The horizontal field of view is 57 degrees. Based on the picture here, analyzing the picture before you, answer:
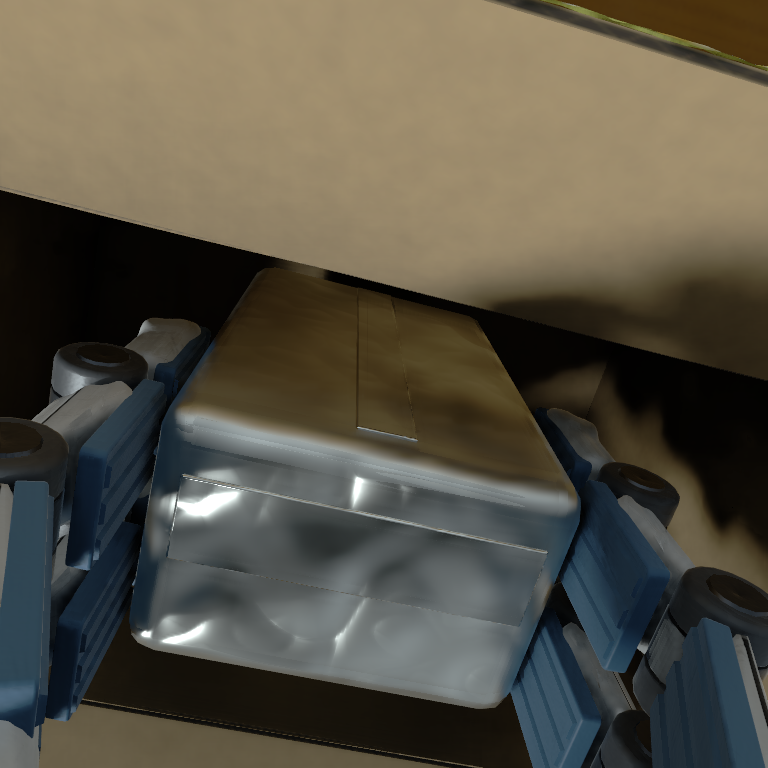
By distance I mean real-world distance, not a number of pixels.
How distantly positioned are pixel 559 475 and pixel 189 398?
64 mm

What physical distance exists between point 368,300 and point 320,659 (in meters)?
0.11

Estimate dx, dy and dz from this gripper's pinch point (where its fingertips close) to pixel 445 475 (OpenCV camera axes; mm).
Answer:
(17, -9, -31)

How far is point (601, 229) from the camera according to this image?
9.5 centimetres

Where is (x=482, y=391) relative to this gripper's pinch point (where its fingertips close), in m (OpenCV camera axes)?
(0.028, -0.022, 0.008)

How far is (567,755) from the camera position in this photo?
0.11 m

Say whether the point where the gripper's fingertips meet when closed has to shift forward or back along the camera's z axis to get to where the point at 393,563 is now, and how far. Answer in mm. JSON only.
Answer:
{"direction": "back", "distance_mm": 28}

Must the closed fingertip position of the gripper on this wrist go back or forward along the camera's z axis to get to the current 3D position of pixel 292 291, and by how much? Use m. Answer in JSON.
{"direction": "forward", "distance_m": 0.045}

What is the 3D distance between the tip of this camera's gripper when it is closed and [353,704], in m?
0.05

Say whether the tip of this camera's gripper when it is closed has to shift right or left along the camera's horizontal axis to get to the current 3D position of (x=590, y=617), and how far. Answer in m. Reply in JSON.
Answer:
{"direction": "right", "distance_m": 0.040}

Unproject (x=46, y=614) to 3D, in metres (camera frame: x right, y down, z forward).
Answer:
(-0.032, 0.022, 0.067)

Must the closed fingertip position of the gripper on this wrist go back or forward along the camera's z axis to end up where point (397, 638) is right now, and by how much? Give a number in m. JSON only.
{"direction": "back", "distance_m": 0.022}

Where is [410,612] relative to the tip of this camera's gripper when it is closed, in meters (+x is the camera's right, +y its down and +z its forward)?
(0.011, 0.016, -0.024)

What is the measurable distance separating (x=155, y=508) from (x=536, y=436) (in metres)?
0.07

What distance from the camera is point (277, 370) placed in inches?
5.27

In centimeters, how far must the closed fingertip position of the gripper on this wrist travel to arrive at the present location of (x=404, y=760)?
5.5

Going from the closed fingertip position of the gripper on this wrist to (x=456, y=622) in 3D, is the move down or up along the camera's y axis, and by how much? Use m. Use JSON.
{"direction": "down", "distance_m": 0.018}

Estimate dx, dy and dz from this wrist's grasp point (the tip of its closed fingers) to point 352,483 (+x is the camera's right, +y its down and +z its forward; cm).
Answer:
(0.1, -0.8, -3.3)

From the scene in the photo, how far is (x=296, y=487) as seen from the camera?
0.11 m

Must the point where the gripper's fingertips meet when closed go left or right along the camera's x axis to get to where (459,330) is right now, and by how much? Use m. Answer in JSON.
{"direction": "right", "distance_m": 0.028}
